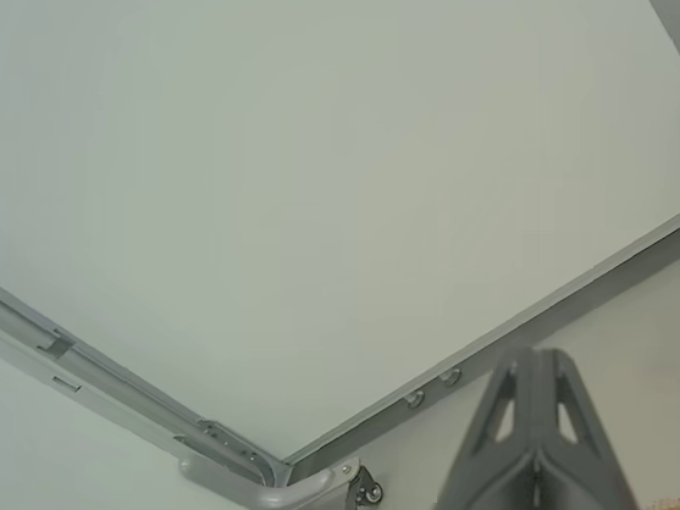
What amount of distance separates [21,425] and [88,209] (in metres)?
0.299

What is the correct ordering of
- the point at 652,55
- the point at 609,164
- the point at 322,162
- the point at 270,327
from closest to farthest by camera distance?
the point at 652,55 < the point at 609,164 < the point at 322,162 < the point at 270,327

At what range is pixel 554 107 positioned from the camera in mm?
711

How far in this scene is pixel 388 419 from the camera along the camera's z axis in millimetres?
1121

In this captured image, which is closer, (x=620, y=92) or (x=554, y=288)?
(x=620, y=92)

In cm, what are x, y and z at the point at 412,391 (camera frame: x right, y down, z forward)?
(11.7, 22.9, 100.7)

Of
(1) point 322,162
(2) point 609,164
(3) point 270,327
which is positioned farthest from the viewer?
(3) point 270,327

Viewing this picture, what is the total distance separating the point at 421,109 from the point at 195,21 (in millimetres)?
265

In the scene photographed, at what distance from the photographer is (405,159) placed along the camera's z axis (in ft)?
2.595

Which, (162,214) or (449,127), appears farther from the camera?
(162,214)

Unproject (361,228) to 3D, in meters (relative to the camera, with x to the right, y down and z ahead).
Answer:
(0.032, -0.036, 0.861)

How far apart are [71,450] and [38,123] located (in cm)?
43.3

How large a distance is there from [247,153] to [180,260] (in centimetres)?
20.9

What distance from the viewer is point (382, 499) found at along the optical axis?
0.961 metres

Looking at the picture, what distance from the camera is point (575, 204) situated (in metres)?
0.767

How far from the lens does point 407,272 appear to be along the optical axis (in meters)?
0.883

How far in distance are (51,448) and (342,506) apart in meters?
0.424

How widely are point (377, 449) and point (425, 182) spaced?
1.743 feet

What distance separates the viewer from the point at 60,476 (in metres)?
0.895

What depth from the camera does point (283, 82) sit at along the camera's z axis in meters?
0.778

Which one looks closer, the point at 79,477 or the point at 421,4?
the point at 421,4

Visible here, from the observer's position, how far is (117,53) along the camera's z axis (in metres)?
0.806

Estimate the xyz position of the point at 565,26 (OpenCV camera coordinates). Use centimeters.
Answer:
(25.1, -26.2, 66.3)
